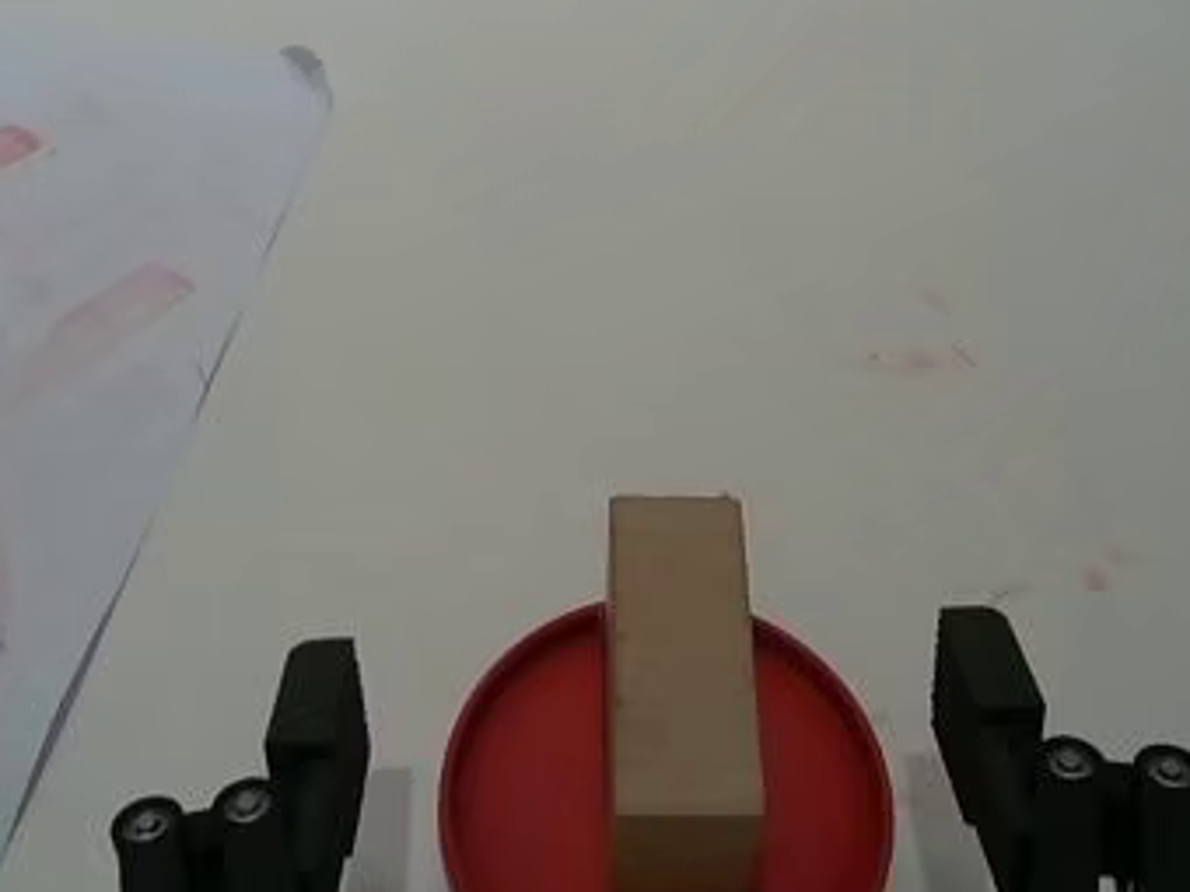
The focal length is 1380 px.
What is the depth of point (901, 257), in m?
0.279
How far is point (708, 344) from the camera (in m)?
0.262
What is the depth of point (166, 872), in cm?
14.1
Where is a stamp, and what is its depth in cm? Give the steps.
Position in the image: (680, 645)
Opposite edges: (605, 704), (756, 700)
Span in the image = √((756 − 605)² + (704 − 700)²) = 151 px
Physical span ≈ 1.9 cm
Depth = focal length × physical span / span in the image = 1380 × 1.9 / 151 = 17.4 cm
